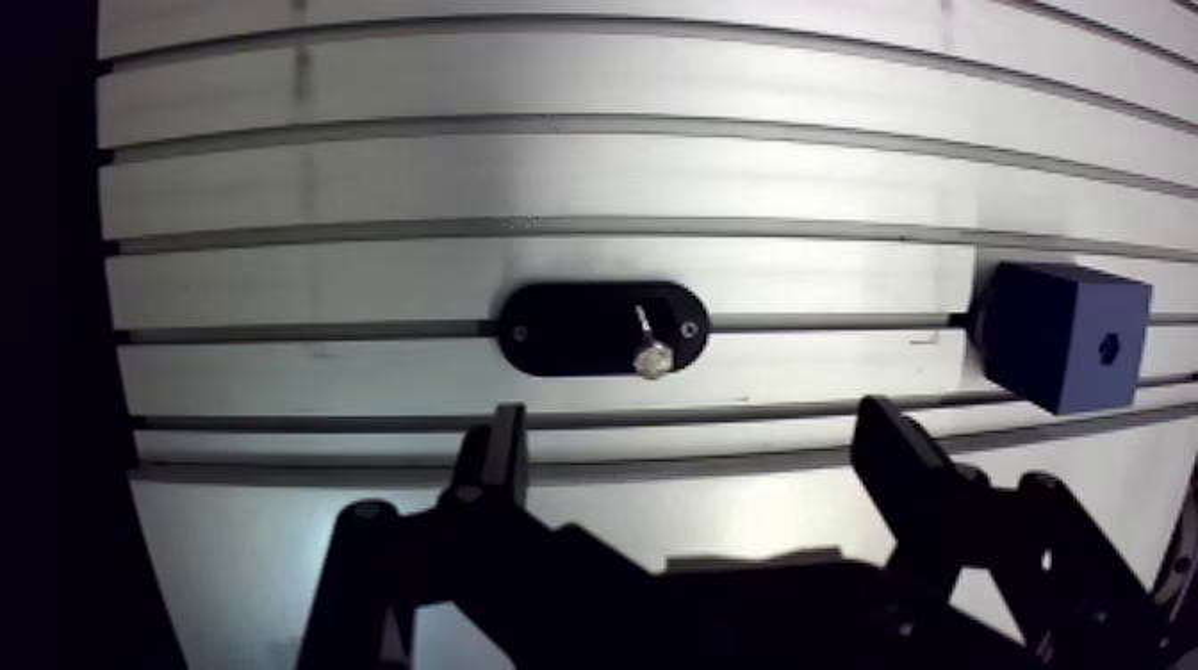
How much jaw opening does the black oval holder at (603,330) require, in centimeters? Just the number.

4.5

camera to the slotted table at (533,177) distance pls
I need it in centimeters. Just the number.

31.9

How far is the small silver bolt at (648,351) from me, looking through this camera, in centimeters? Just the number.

29.3

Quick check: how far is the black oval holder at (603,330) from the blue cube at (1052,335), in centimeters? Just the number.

24.7

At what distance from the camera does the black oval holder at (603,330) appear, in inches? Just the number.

13.0

